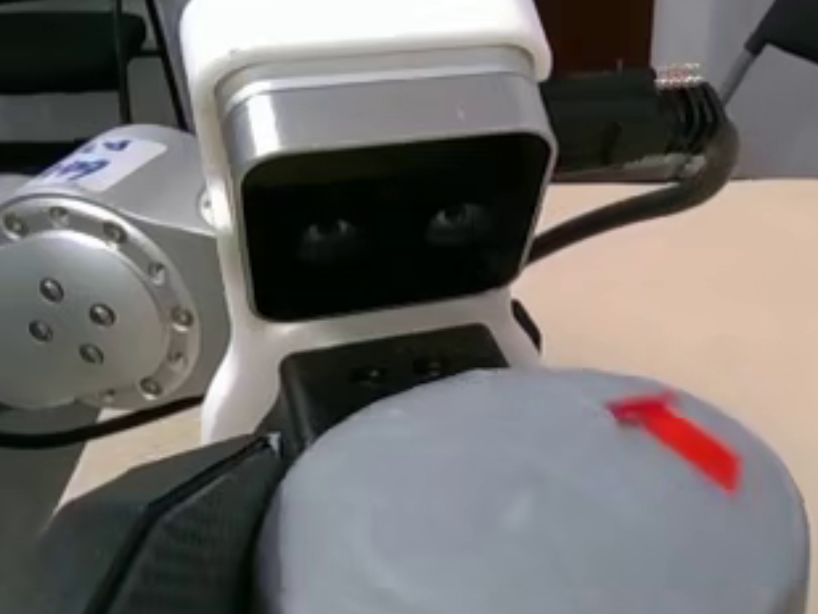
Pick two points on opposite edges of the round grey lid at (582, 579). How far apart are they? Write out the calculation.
Real size ≈ 4.5 cm
Edge pixels: (263, 595), (805, 568)
Apparent size = √((805 − 263)² + (595 − 568)²) = 543 px
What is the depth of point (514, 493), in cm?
8.8
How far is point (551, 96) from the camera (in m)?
0.151
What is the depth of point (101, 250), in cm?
22.6
